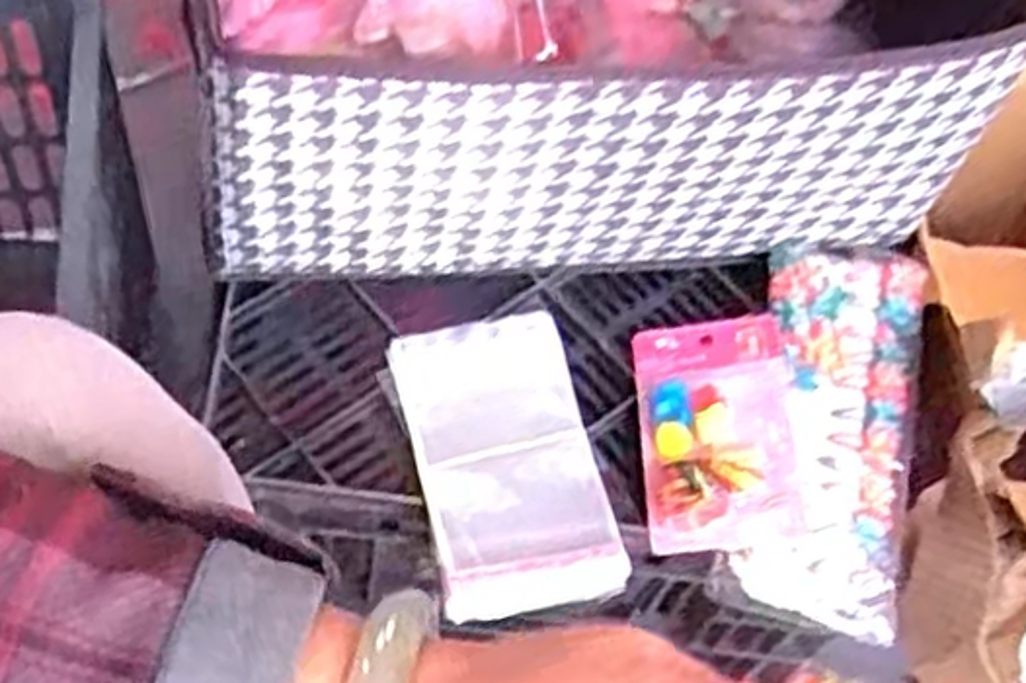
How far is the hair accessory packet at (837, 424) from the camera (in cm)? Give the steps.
Edge pixels: (844, 253), (812, 623)
True size ≈ 20.2 cm
Size in the image = √((844 - 812)² + (623 - 253)²) = 371 px
Focal length ≈ 1250 px
Distance from the camera = focal length × true size / size in the image = 1250 × 20.2 / 371 = 68.1 cm
